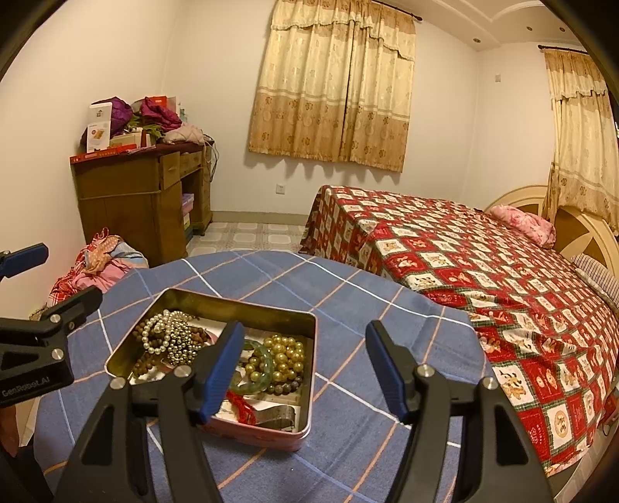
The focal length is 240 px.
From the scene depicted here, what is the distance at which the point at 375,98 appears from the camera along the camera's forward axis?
1.718 m

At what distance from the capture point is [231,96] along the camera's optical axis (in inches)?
64.80

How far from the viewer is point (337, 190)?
3.936ft

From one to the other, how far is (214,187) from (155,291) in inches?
78.94

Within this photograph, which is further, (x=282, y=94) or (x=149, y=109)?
(x=282, y=94)

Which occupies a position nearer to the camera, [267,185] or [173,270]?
[173,270]

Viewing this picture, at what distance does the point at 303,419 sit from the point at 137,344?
194 mm

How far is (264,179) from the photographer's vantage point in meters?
2.108

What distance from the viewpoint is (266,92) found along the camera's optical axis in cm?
163.3

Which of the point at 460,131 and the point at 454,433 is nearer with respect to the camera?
the point at 454,433

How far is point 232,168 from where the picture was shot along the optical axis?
2.010 metres

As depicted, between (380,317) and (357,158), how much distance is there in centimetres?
199.2

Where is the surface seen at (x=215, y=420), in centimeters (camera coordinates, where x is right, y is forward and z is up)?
(-6.6, 14.3, -11.9)

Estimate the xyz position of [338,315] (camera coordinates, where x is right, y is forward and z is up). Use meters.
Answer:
(0.053, 0.339, -0.075)

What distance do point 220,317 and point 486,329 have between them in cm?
43.0

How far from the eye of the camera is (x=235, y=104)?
1697 millimetres

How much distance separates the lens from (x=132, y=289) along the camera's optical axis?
1.004 ft
